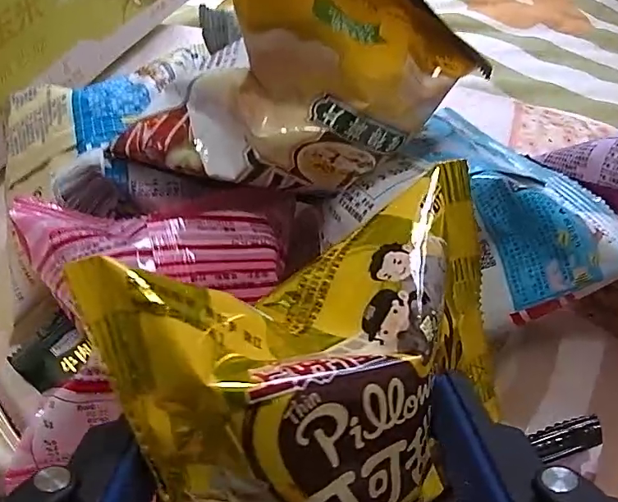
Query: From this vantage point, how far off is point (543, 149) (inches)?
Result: Roughly 10.9 inches
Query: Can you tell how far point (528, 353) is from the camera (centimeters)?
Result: Roughly 16.4 centimeters
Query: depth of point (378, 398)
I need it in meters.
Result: Roughly 0.095 meters
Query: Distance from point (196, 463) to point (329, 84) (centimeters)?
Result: Roughly 10.6 centimeters
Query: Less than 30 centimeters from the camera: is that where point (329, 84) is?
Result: Yes
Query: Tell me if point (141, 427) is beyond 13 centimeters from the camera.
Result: No
